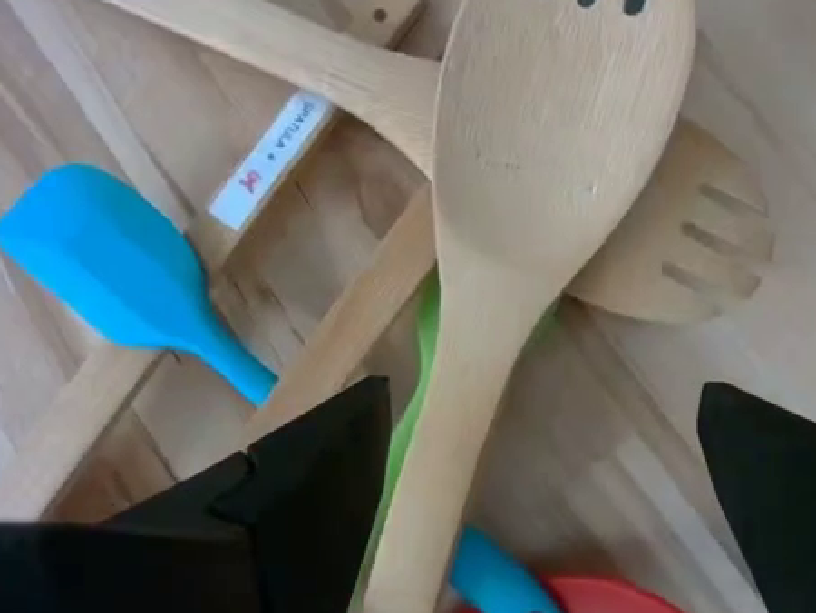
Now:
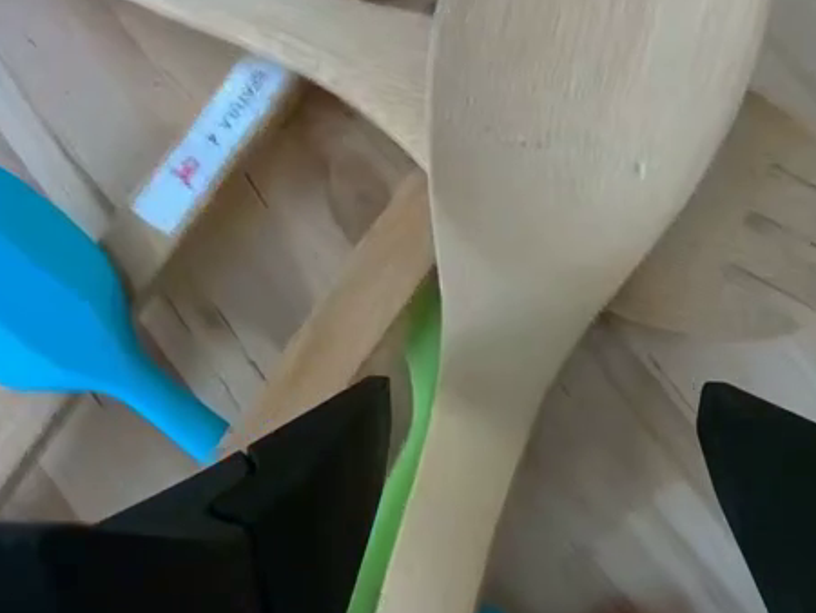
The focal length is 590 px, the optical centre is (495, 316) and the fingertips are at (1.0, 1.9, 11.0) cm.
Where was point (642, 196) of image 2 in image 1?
[593, 210]
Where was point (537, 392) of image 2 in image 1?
[508, 365]
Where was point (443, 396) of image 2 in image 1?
[439, 364]
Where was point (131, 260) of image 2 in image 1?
[207, 249]
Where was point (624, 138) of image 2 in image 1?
[581, 164]
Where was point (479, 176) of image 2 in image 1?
[472, 191]
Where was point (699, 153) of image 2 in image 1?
[637, 176]
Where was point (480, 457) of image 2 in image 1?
[467, 411]
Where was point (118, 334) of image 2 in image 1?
[197, 305]
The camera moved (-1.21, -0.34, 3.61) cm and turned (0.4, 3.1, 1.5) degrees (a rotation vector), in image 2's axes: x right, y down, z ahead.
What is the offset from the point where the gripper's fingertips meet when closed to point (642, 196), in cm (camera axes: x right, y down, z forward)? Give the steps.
Match in image 1: (593, 210)
Lens distortion: small
Without the rotation = (593, 210) rotated by (-0.4, -3.1, -1.5) degrees = (558, 213)
Disparity in x = 558 − 642 = -84 px
Pixels from centre = 558 − 495 = 63 px
Depth = (focal length × move right − pixels from centre × move ahead) ÷ disparity = (590 × (-1.21) − 63 × 3.61) ÷ (-84) = (-713.9 − 227.43) ÷ (-84) = -941.33 ÷ (-84) = 11.2 cm
Right of the camera = (x − centre x) × depth ÷ focal length = (642 − 495) × 11.2 ÷ 590 = 2.8 cm
Down from the camera = (y − centre y) × depth ÷ focal length = (196 − 316) × 11.2 ÷ 590 = -2.3 cm
Offset = (right, down, depth) − fingertips = (2.8, -2.3, 11.2) − (1.0, 1.9, 11.0) = (1.8, -4.2, 0.2) cm
Between the fingers? no
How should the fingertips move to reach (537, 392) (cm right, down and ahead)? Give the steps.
Match in image 1: (508, 365)
Lens distortion: small
Without the rotation = (508, 365) rotated by (-0.4, -3.1, -1.5) degrees = (477, 369)
Disparity in x = 477 − 537 = -60 px
Pixels from centre = 477 − 495 = -18 px
Depth = (focal length × move right − pixels from centre × move ahead) ÷ disparity = (590 × (-1.21) − (-18) × 3.61) ÷ (-60) = (-713.9 − (-64.98)) ÷ (-60) = -648.92 ÷ (-60) = 10.8 cm
Right of the camera = (x − centre x) × depth ÷ focal length = (537 − 495) × 10.8 ÷ 590 = 0.8 cm
Down from the camera = (y − centre y) × depth ÷ focal length = (392 − 316) × 10.8 ÷ 590 = 1.4 cm
Offset = (right, down, depth) − fingertips = (0.8, 1.4, 10.8) − (1.0, 1.9, 11.0) = (-0.2, -0.5, -0.2) cm
Between the fingers? yes
